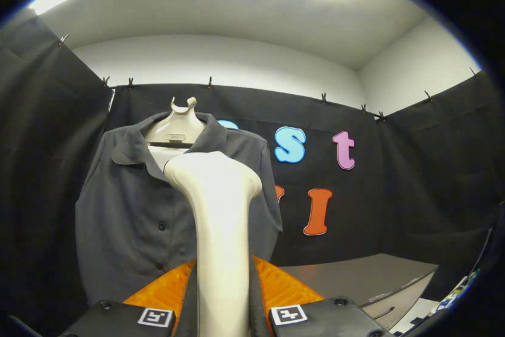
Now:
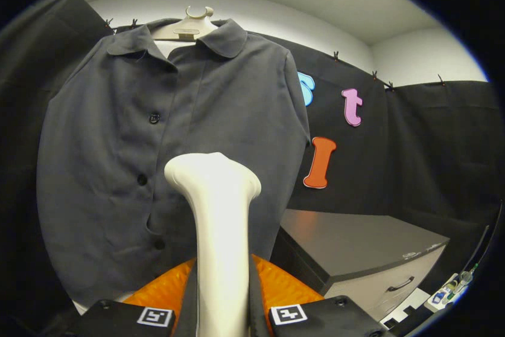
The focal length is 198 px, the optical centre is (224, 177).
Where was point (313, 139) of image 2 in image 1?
[309, 192]
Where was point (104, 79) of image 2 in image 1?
[116, 187]
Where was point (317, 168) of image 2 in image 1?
[315, 217]
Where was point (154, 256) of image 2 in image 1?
hidden
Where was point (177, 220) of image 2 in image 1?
hidden
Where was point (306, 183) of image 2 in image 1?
[306, 232]
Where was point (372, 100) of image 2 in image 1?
[364, 137]
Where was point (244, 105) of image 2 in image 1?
hidden
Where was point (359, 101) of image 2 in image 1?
[351, 142]
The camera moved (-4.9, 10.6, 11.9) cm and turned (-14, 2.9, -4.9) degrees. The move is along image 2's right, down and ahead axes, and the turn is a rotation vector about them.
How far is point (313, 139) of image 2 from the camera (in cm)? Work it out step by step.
In image 1: (309, 192)
Lens distortion: too large to triangulate
Depth by eye ~ 105.6 cm
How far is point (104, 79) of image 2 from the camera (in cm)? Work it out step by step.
In image 1: (116, 187)
Lens distortion: too large to triangulate
Depth by eye ~ 25.8 cm
